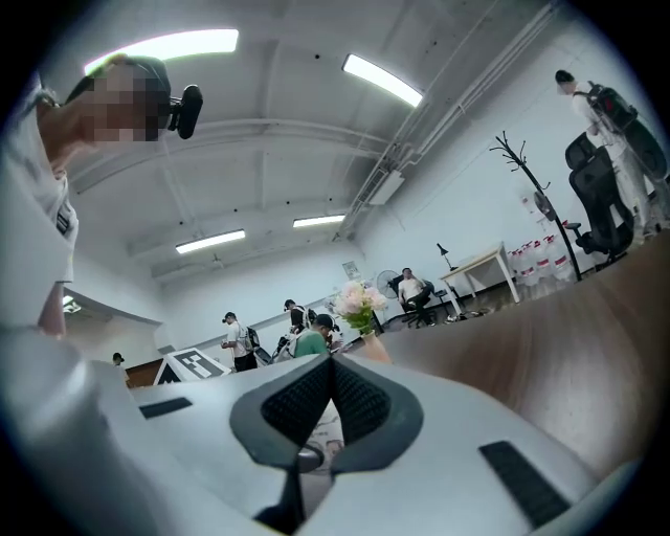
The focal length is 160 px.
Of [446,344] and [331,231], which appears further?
[331,231]

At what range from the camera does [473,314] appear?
5.264ft

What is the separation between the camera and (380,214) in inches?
150.59

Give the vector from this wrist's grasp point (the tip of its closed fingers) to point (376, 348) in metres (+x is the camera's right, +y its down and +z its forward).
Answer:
(0.131, 0.170, 0.336)

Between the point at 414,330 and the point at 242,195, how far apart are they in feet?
9.983

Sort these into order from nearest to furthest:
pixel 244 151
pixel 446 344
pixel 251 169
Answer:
pixel 446 344, pixel 244 151, pixel 251 169

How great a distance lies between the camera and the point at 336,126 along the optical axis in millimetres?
1949

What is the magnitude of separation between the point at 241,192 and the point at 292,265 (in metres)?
2.081

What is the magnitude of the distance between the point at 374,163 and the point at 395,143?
96.1cm

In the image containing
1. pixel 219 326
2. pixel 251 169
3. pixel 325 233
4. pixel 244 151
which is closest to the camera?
pixel 244 151

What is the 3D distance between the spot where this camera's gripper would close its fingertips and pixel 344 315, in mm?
326

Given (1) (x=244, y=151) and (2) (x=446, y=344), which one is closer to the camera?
(2) (x=446, y=344)

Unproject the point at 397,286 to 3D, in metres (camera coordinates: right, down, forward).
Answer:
(1.379, 0.281, 3.375)

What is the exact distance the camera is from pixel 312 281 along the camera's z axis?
13.048 ft

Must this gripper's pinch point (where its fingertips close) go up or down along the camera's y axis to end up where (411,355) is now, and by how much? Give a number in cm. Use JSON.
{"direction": "down", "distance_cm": 22.3}

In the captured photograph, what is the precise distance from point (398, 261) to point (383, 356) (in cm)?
365.2

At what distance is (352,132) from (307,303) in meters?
3.533

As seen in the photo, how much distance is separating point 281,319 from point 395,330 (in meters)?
2.582

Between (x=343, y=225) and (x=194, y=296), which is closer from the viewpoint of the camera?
(x=194, y=296)

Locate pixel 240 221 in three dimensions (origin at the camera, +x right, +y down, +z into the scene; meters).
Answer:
(-1.852, -1.023, 2.744)

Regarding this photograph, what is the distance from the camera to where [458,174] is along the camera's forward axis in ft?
6.723

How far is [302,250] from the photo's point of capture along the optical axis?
4149 millimetres

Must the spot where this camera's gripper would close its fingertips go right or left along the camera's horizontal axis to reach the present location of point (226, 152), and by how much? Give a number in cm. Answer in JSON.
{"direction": "left", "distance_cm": 144.6}

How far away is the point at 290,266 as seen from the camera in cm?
389.2

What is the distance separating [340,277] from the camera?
4306 mm

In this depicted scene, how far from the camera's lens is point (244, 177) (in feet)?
6.796

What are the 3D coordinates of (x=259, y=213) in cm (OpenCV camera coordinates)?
(-148.6, -118.7, 281.3)
